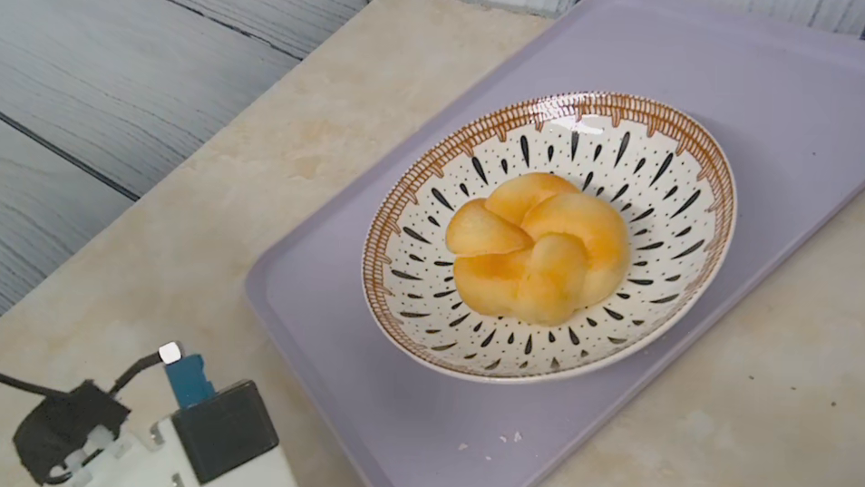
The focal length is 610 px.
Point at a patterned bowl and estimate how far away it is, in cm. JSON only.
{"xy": [621, 144], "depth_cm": 35.9}
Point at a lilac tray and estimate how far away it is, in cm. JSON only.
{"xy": [809, 102], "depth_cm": 35.1}
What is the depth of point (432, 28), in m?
0.56
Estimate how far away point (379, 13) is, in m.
0.61
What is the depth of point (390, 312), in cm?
33.2
